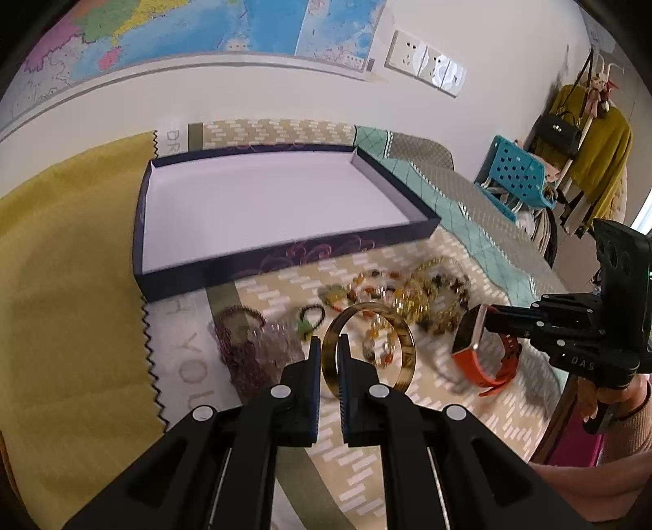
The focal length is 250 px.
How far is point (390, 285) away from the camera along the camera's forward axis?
0.706ft

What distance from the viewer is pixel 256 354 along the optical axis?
145mm

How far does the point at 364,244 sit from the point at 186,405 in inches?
7.51

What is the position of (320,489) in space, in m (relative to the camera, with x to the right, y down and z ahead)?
(-0.003, 0.115, 0.103)

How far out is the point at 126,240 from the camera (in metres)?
0.175

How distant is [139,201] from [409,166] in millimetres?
433

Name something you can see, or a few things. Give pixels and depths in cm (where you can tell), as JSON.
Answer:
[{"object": "shallow dark blue tray", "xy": [253, 269], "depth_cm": 17.9}, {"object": "yellow cloth", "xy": [69, 285]}, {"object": "dark red bead bracelet", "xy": [241, 351]}, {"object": "blue basket", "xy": [514, 179], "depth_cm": 63.8}, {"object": "amber tortoiseshell bangle", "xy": [401, 338]}, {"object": "small green ornament", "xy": [306, 324], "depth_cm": 17.1}]

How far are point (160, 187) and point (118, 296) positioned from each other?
147mm

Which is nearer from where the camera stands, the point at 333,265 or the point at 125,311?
the point at 125,311

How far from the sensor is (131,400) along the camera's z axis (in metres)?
0.104

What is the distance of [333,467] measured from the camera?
0.372ft

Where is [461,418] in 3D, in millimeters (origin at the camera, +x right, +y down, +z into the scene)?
(43, 43, 62)

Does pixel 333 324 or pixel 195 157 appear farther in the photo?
pixel 195 157

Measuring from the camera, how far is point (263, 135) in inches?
13.05

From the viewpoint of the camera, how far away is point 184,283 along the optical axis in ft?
0.504

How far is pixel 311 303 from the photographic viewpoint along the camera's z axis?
0.184 meters

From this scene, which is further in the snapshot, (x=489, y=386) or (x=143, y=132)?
(x=143, y=132)

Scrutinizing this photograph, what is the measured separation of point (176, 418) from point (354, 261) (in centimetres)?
18.7
